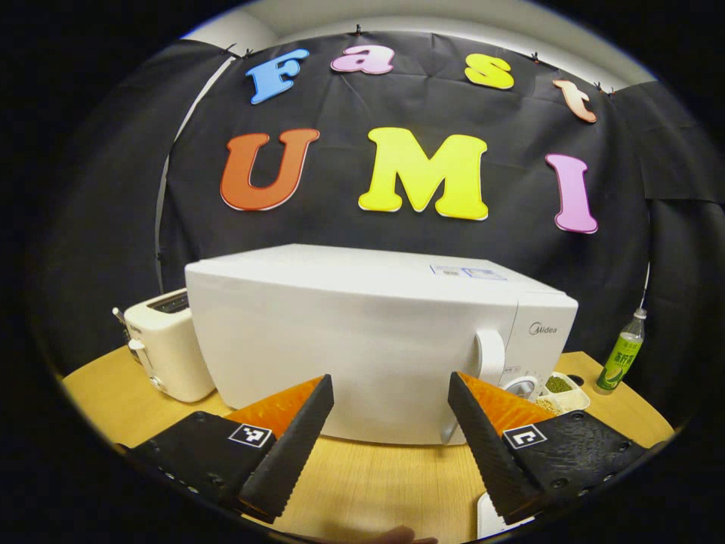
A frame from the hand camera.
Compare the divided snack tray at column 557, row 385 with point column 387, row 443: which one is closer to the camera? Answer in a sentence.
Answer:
Point column 387, row 443 is the nearer one.
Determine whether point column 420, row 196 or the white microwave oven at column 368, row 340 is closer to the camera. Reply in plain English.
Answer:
The white microwave oven at column 368, row 340, by the look of it.
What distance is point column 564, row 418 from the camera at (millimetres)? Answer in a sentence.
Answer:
It's 54 mm away.
